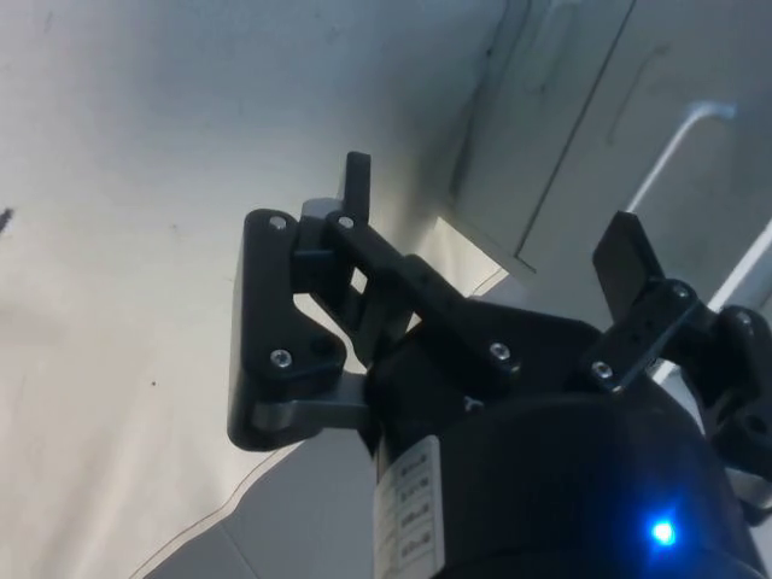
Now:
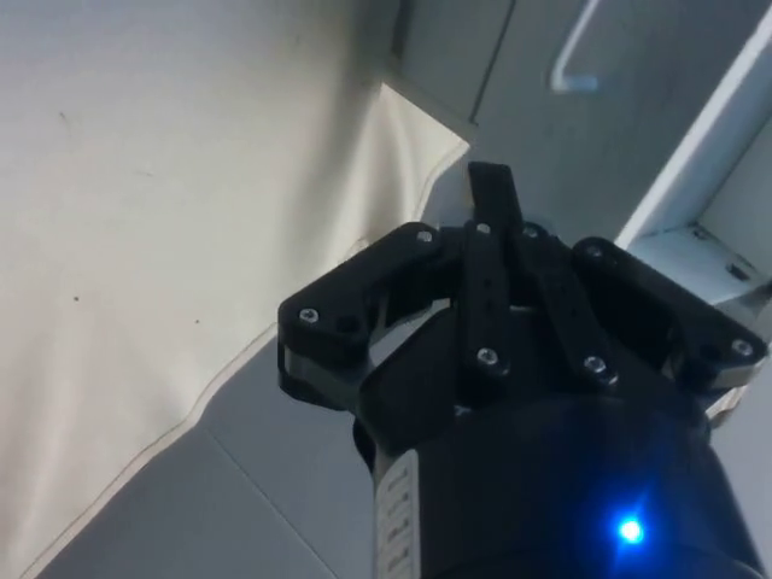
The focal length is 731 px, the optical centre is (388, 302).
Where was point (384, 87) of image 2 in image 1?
[439, 220]
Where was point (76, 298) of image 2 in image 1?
[153, 384]
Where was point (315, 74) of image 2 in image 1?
[382, 206]
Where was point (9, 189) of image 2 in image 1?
[119, 286]
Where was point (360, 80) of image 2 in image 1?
[419, 212]
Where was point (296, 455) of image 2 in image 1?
[308, 559]
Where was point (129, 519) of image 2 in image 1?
out of view
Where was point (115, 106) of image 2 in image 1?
[217, 223]
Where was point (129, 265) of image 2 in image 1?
[202, 358]
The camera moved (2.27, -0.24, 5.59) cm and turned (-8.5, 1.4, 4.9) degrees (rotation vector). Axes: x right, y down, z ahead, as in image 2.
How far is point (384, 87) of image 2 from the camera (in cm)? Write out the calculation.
Match in image 1: (439, 220)
Lens distortion: small
Corrected for the turn = (439, 220) rotated by (8.5, -1.4, -4.9) degrees = (410, 104)
Parallax in x = 410 - 384 = 26 px
Pixels from centre = 410 - 388 = 22 px
Depth = (focal length · move right - pixels from centre · move ahead) / parallax = (731 · 2.27 - 22 · 5.59) / 26 = (1659.37 - 122.98) / 26 = 1536.39 / 26 = 59.1 cm
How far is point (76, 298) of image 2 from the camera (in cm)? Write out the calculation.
Match in image 1: (153, 384)
Lens distortion: small
Corrected for the turn = (153, 384) rotated by (8.5, -1.4, -4.9) degrees = (138, 296)
Parallax in x = 138 - 76 = 62 px
Pixels from centre = 138 - 388 = -250 px
Depth = (focal length · move right - pixels from centre · move ahead) / parallax = (731 · 2.27 - (-250) · 5.59) / 62 = (1659.37 - (-1397.5)) / 62 = 3056.87 / 62 = 49.3 cm
